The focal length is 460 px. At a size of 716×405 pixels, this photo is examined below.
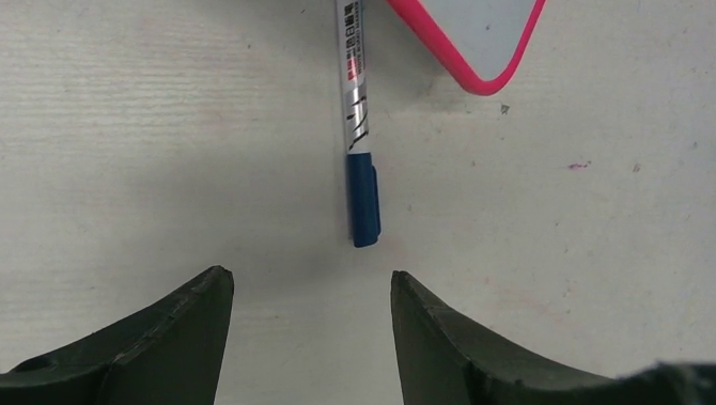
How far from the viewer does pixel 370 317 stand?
22.7 cm

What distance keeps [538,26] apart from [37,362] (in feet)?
0.81

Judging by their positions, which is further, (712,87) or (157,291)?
(712,87)

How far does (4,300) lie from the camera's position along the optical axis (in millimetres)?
172

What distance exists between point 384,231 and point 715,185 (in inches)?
8.48

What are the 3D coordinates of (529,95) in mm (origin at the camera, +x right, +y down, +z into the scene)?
(86, -53, 242)

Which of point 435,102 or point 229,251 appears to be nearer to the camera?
point 229,251

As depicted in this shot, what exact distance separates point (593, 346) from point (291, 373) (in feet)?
0.60

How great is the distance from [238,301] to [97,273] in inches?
2.38

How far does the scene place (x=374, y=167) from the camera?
21.7 centimetres

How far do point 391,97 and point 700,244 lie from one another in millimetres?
223

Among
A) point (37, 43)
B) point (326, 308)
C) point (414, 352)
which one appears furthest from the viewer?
point (326, 308)

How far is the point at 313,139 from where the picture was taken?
0.21m

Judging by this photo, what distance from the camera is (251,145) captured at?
0.20 metres

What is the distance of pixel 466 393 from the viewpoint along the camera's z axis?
6.5 cm

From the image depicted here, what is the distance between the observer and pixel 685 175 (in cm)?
28.4

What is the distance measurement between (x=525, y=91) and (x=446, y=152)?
0.05 metres

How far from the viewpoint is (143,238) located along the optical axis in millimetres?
188

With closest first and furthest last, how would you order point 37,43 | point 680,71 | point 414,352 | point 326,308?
point 414,352 < point 37,43 < point 326,308 < point 680,71

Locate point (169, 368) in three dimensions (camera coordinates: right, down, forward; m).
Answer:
(-0.038, 0.034, 0.089)

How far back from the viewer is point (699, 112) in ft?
0.92

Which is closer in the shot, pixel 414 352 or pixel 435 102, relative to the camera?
pixel 414 352

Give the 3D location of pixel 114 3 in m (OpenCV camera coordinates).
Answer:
(-0.094, -0.077, 0.174)
